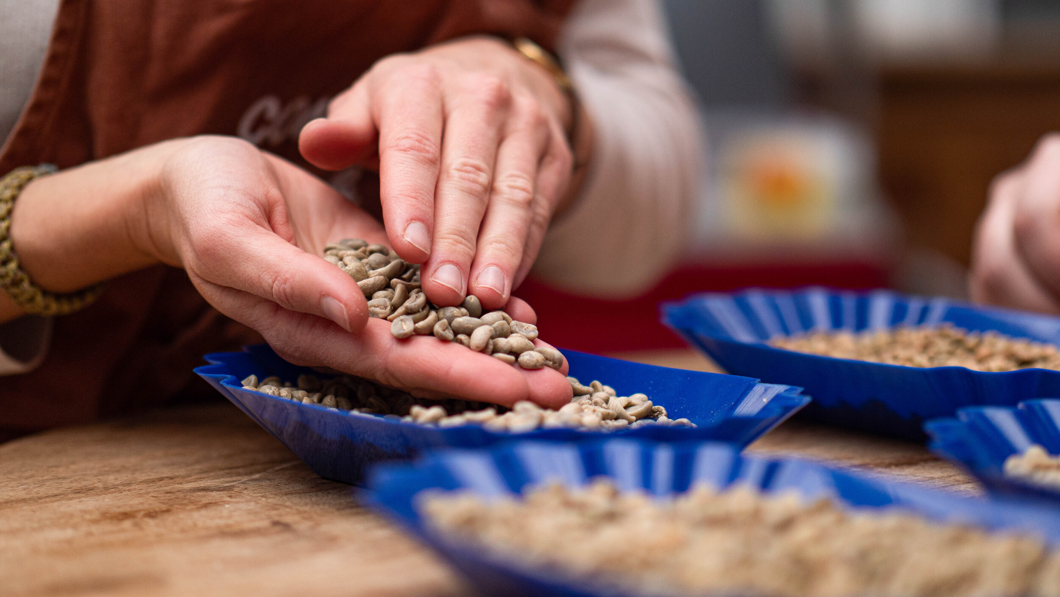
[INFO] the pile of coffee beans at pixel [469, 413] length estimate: 145 millimeters.
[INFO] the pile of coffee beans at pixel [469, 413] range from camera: 393 millimeters.
